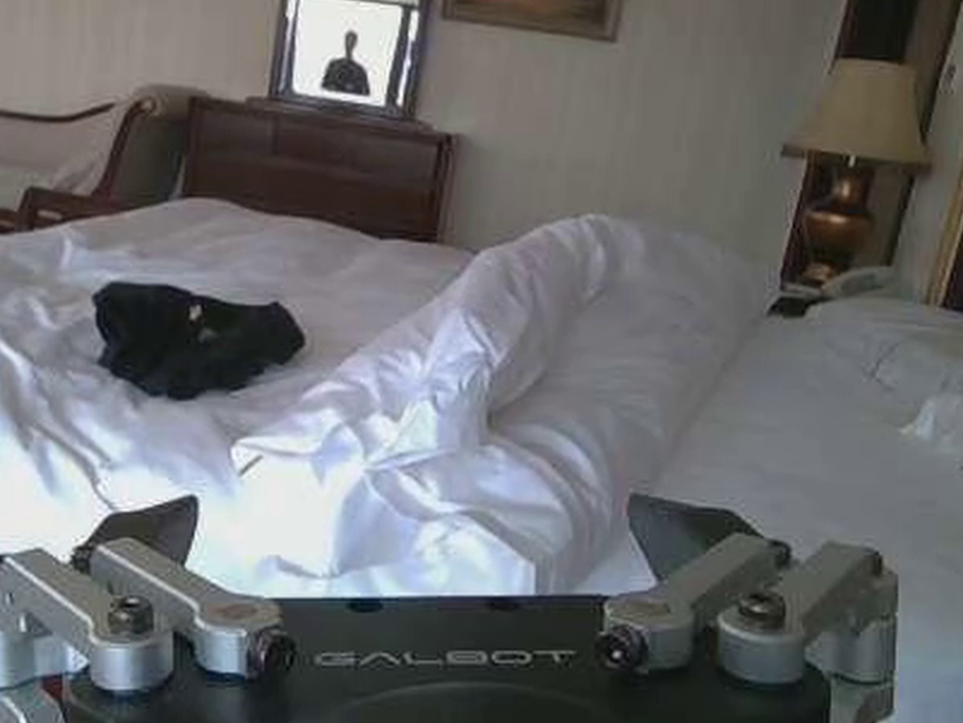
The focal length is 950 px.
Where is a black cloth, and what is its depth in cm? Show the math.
Location: (176, 344)
Edges: (98, 330), (286, 361)
Size in the image = sqrt((286 - 98)**2 + (361 - 330)**2) = 191 px
True size ~ 24.4 cm
Depth = focal length * true size / size in the image = 950 * 24.4 / 191 = 121.4 cm
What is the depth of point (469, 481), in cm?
86.0
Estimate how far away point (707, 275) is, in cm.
168.0
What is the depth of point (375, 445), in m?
0.843
